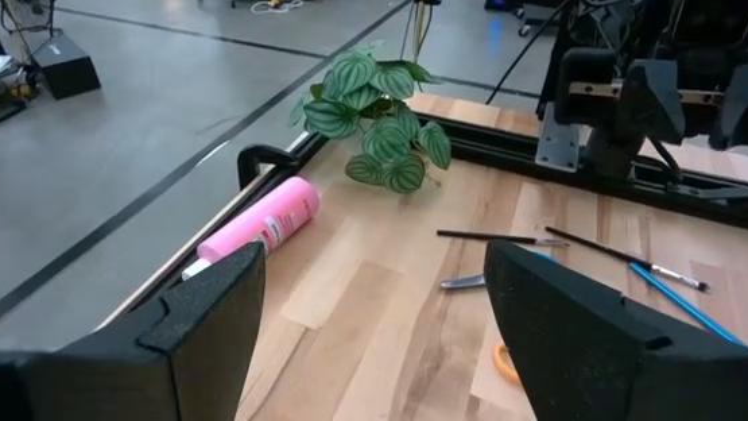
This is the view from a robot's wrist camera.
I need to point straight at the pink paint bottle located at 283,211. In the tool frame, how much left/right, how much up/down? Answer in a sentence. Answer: Move 6.6 centimeters left and 12.7 centimeters down.
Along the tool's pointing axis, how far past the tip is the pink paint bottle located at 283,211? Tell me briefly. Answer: 31.9 centimeters along the approach axis.
